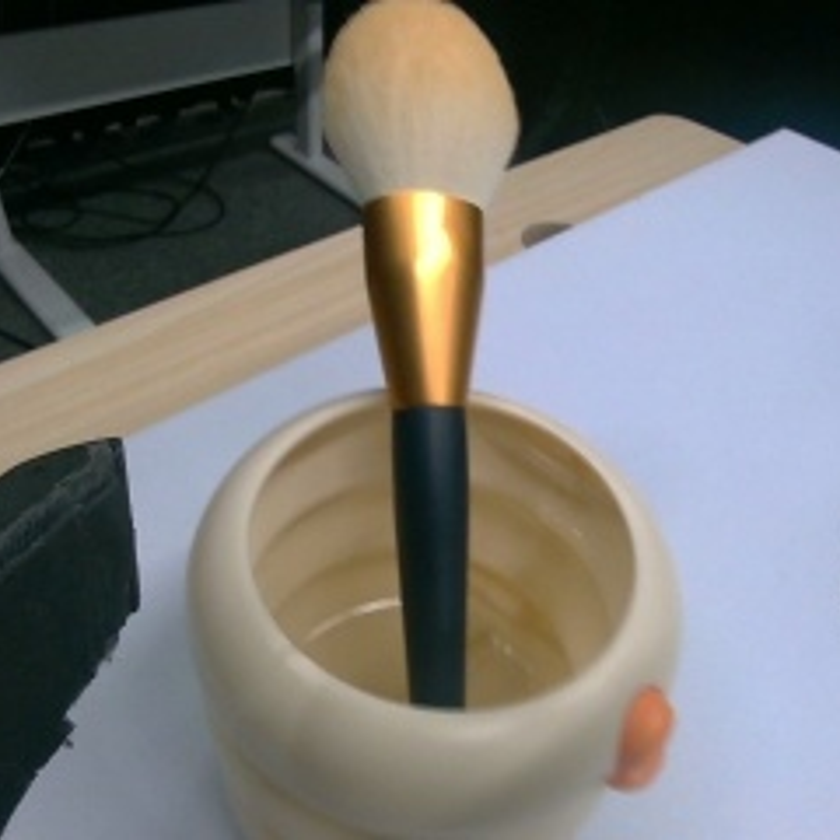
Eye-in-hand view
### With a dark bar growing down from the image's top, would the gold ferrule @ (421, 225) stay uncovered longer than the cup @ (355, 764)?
no

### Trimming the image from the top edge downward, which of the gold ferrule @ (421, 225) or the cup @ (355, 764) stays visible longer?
the cup

